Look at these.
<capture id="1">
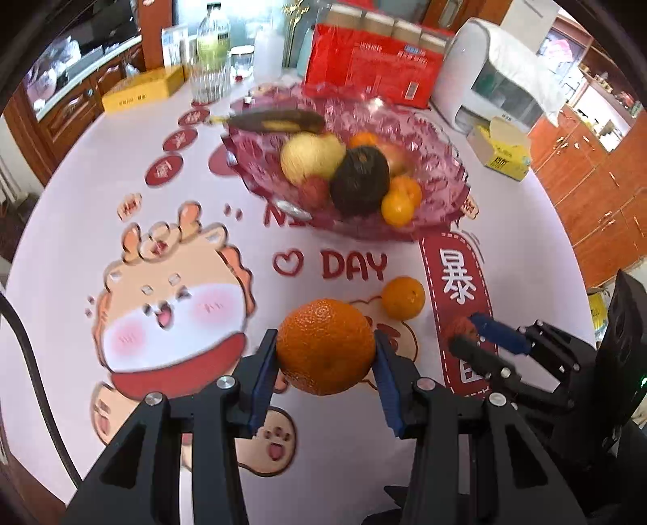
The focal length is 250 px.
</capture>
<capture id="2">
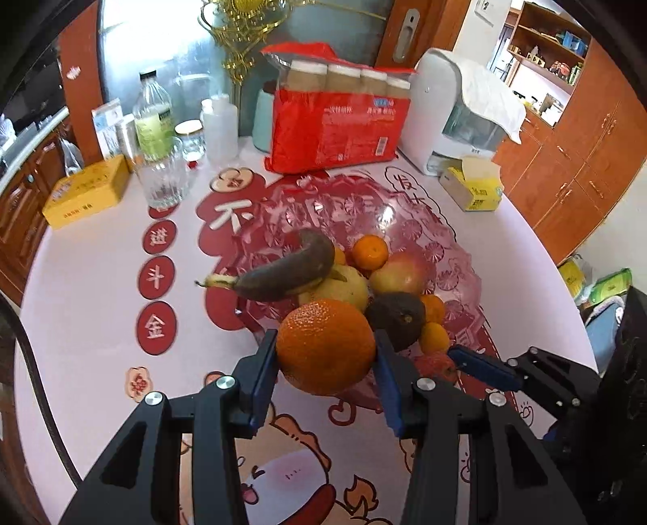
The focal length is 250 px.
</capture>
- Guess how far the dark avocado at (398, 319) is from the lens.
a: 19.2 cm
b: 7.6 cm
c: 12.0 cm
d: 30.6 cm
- a
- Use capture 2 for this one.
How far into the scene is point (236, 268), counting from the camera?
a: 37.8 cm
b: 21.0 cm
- b
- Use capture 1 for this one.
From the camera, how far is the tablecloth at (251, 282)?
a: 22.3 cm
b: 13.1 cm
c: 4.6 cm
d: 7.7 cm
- a
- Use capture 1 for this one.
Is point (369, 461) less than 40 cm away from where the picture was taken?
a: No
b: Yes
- b
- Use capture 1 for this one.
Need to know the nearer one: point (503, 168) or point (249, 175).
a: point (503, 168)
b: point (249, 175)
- b
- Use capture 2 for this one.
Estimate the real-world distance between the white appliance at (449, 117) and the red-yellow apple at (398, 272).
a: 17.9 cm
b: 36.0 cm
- b
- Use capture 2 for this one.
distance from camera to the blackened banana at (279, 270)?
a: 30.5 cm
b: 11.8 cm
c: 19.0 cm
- c
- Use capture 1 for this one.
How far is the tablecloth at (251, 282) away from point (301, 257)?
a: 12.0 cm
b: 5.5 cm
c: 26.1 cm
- b
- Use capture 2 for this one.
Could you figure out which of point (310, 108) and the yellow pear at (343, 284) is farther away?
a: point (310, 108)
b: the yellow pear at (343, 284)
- a
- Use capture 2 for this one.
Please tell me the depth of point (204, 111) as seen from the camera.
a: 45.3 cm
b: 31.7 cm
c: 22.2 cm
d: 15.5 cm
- b
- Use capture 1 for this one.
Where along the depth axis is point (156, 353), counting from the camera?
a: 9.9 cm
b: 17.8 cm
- b
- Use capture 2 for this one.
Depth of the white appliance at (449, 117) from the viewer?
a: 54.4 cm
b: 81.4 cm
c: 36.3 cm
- c
